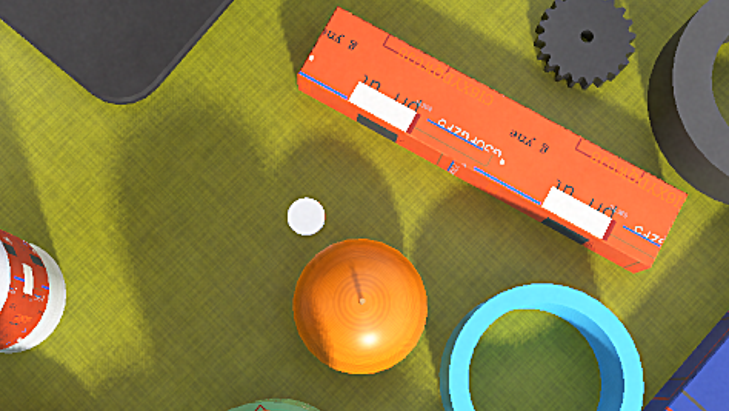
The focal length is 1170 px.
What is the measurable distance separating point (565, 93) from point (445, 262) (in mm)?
116

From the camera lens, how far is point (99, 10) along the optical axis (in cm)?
63.9

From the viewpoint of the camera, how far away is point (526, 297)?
0.586 metres

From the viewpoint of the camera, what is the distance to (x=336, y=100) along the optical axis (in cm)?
62.3

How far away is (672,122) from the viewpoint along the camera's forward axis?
61.5cm

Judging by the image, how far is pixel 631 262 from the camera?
61.6 cm

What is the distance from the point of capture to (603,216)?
60.8cm

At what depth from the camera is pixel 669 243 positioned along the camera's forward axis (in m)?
0.642

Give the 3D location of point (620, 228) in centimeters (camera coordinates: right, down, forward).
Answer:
(13.0, 1.2, 60.7)

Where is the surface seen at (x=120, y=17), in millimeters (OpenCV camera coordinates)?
(-135, -104, 639)

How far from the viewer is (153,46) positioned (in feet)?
2.090

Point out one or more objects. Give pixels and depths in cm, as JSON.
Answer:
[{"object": "box", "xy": [491, 142], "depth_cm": 61.1}]
